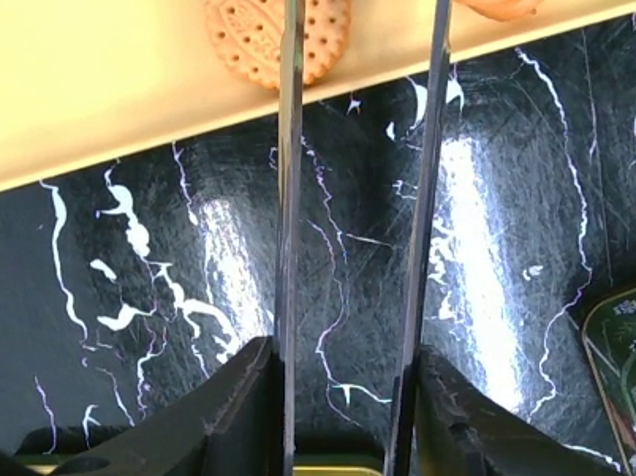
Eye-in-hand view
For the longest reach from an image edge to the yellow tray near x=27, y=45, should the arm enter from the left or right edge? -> right
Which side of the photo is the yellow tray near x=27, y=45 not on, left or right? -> right
